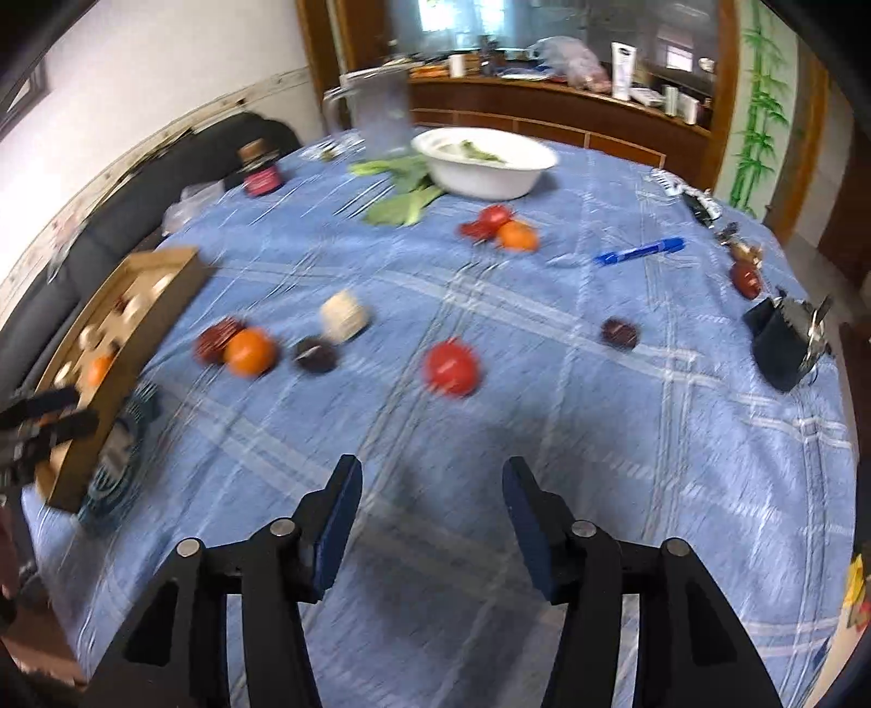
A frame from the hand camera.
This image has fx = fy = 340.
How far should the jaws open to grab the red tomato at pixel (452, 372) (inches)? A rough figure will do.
1
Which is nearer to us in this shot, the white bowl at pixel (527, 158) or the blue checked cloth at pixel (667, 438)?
blue checked cloth
